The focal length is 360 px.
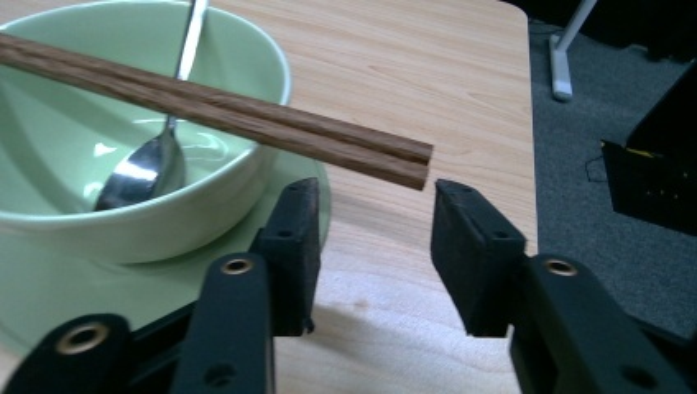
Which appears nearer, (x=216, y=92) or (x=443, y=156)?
(x=216, y=92)

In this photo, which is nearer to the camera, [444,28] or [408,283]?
[408,283]

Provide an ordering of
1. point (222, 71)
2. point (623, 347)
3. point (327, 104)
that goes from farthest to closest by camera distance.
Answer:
point (327, 104) → point (222, 71) → point (623, 347)

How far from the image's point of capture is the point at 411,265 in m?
0.171

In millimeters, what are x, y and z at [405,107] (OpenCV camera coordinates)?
(39, -61, 242)

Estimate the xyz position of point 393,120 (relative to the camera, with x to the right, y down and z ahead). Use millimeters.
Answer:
(30, -50, 232)

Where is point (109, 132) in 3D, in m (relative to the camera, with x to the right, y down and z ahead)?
(-0.119, -0.032, 0.177)

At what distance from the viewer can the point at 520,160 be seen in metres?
0.222

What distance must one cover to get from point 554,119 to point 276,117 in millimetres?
1431

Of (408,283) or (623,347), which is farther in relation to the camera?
(408,283)

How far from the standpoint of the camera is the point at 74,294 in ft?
0.468

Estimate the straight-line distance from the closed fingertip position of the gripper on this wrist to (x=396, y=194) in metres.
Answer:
0.086

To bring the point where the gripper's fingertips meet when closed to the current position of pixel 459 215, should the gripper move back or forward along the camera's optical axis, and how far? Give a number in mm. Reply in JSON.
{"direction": "back", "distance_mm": 30}

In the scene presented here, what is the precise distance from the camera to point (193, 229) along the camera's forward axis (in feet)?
0.387

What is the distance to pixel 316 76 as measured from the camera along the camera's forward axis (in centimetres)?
25.4

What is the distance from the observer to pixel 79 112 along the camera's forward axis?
0.165 metres

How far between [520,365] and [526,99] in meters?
0.241

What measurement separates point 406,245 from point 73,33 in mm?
178

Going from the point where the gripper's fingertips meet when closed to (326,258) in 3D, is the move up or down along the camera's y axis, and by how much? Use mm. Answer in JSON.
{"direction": "down", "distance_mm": 23}

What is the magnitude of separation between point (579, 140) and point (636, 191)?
24.2 centimetres

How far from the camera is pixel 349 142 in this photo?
99mm

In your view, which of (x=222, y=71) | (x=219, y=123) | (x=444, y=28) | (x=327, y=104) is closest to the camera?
(x=219, y=123)

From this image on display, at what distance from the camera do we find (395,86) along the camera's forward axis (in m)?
0.256

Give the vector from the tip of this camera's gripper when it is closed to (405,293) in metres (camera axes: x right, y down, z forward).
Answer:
(0.017, 0.037, 0.049)

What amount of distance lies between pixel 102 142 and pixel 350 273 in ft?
0.452

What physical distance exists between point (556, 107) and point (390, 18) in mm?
1264

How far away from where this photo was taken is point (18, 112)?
0.144 m
